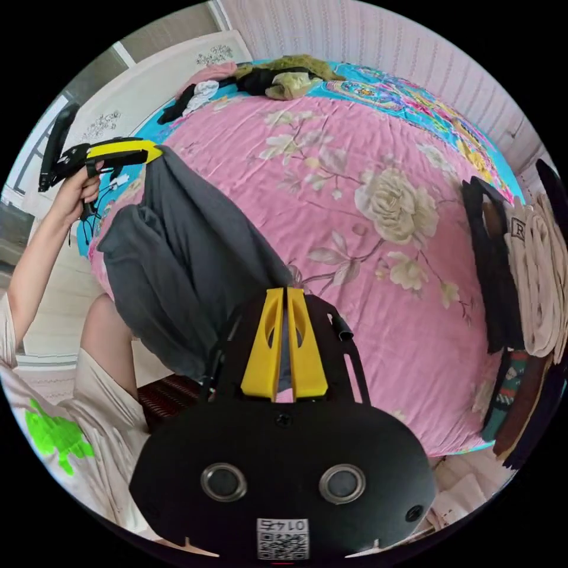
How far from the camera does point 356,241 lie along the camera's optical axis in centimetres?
21.0

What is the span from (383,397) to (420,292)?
15.1 cm

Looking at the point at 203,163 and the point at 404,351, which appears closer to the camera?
the point at 404,351

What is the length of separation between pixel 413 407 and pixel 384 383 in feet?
0.24

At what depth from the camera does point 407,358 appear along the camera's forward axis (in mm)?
171

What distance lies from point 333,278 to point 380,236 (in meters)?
0.10

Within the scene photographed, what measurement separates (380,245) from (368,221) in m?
0.04

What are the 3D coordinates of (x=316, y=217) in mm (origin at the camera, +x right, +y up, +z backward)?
(46, 104, -224)

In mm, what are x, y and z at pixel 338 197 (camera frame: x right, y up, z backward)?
(84, 142, -227)

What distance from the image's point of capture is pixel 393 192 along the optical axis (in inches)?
8.39

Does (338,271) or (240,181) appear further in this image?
(240,181)

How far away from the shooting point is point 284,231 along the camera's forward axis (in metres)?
0.22

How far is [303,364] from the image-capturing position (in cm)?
6.7

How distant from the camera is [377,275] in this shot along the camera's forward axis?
0.20 metres

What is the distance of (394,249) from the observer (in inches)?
7.78

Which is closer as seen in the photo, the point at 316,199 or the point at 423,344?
the point at 423,344

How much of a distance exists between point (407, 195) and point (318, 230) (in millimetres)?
179

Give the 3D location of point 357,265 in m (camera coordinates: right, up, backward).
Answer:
(0.096, 0.031, -0.204)

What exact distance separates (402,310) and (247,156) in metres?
0.37

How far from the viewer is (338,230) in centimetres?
21.7

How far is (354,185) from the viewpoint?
22.8cm
